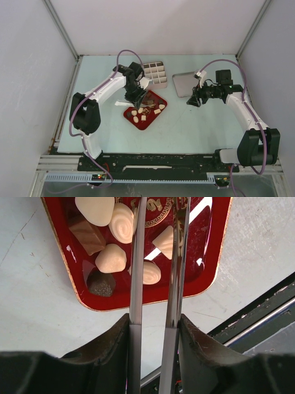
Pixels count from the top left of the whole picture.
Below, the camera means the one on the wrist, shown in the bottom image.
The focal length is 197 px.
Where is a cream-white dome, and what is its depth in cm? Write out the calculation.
Location: (110, 258)
Edges: (101, 272), (122, 249)
Size in pixels = sqrt((122 - 101)^2 + (272 - 249)^2) = 31 px
Actual size: about 3.2 cm
Depth = focal length * actual size / size in pixels = 197 * 3.2 / 31 = 20.3 cm
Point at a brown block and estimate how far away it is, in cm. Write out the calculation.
Location: (87, 234)
Edges: (77, 240), (96, 226)
Size in pixels = sqrt((96 - 77)^2 + (240 - 226)^2) = 24 px
Actual size: about 2.2 cm
Depth = focal length * actual size / size in pixels = 197 * 2.2 / 24 = 18.1 cm
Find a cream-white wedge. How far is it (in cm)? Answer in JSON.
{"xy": [164, 239], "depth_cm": 20.6}
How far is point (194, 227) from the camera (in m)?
0.219
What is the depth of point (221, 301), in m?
0.314
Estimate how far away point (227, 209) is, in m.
0.196
